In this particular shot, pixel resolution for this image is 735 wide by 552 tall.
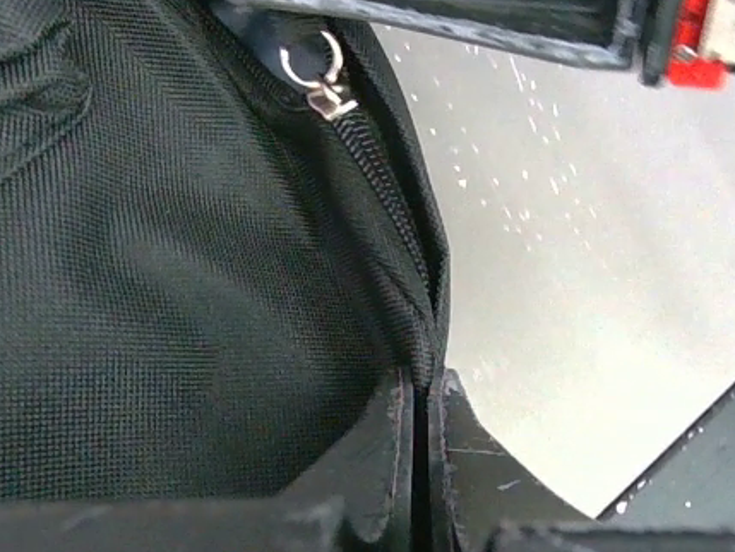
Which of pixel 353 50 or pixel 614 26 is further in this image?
pixel 353 50

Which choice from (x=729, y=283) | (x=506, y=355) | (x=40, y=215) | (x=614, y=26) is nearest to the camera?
(x=614, y=26)

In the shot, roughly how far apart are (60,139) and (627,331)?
0.212m

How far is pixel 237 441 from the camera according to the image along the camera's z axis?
158 mm

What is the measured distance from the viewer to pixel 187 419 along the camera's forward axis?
15.4cm

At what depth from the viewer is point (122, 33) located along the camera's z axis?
0.159 meters

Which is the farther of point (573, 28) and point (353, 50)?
point (353, 50)

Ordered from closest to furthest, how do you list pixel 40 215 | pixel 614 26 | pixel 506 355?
pixel 614 26 → pixel 40 215 → pixel 506 355

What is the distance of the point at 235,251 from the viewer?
16.5 centimetres

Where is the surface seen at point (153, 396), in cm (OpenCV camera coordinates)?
(-4.7, 2.7, 15.1)

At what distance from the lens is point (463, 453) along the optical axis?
9.4 cm

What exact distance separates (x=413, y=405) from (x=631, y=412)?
170 millimetres

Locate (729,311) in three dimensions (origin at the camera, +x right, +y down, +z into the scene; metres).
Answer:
(0.161, 0.016, 0.285)

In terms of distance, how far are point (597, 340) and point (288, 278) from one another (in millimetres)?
144

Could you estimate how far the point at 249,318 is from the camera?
16.3 cm

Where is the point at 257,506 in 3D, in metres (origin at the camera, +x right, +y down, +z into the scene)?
(-0.006, 0.012, 0.035)

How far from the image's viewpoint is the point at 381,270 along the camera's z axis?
0.160 metres

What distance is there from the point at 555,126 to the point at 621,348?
9.4cm

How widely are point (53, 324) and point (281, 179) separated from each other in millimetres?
62

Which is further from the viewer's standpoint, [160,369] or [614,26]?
[160,369]

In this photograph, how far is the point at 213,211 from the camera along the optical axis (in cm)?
16.3

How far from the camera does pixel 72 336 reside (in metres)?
0.146
